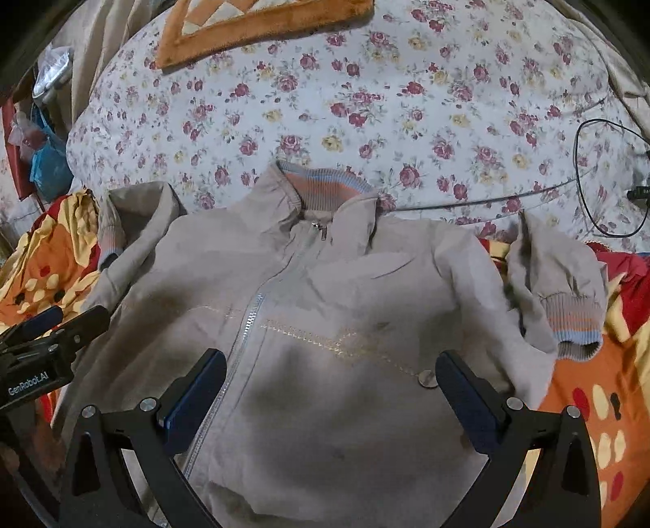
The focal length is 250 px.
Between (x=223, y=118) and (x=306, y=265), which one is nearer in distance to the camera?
(x=306, y=265)

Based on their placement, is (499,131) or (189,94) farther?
(189,94)

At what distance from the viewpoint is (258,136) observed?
29.8cm

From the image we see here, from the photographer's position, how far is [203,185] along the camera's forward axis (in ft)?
1.079

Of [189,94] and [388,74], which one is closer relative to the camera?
[388,74]

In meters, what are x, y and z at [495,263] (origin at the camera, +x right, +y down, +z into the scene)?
(0.203, -0.018, 0.257)

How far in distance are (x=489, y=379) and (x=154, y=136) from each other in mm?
582

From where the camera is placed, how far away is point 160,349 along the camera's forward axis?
16.5cm

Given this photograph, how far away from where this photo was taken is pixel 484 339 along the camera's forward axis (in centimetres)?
12.9

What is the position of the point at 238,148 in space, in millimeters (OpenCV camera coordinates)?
(-129, -183, 306)

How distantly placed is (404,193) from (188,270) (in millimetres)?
273

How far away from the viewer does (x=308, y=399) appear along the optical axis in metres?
0.151

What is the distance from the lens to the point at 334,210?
30.1 centimetres

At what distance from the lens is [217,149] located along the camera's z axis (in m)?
0.311

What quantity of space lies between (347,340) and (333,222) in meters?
0.142

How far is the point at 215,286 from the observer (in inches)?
9.06

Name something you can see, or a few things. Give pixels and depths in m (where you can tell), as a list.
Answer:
- sleeve cuff (573,325)
- bed (366,102): 0.271 m

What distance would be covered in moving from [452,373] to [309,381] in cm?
10.2
